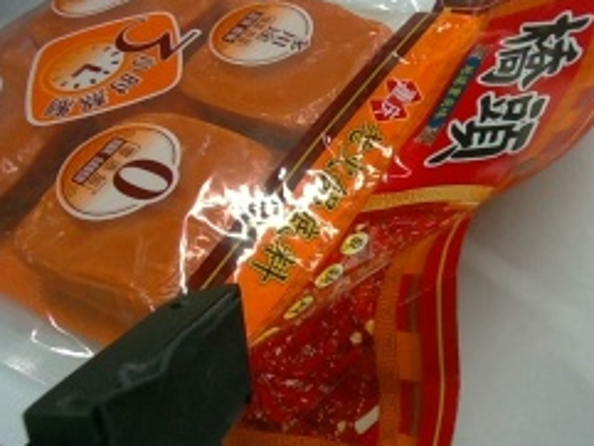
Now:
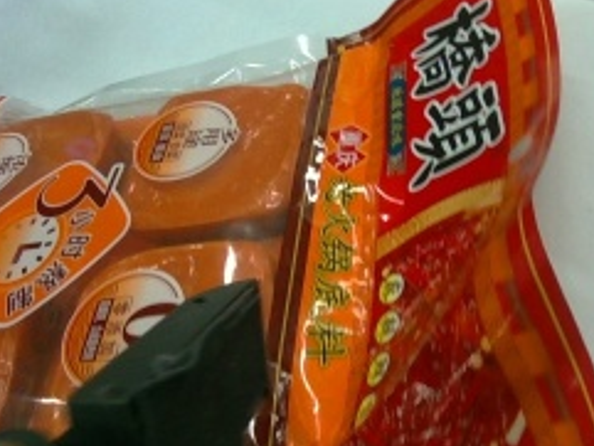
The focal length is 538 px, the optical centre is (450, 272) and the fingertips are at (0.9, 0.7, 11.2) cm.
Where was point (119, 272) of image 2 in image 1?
[143, 121]
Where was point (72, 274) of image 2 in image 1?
[108, 105]
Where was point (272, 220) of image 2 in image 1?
[290, 135]
